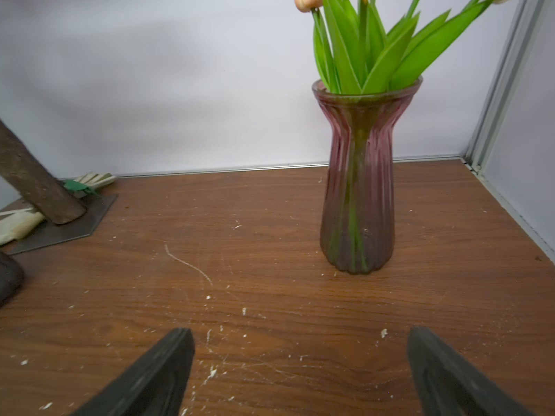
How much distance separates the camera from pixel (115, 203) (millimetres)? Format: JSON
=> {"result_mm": 589}
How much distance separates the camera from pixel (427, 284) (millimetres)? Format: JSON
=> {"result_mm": 286}
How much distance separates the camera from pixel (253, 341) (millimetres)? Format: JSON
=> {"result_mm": 271}
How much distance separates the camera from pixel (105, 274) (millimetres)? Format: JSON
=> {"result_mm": 400}
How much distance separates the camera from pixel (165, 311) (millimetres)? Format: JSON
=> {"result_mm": 324}
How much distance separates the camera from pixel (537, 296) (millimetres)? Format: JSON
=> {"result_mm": 252}
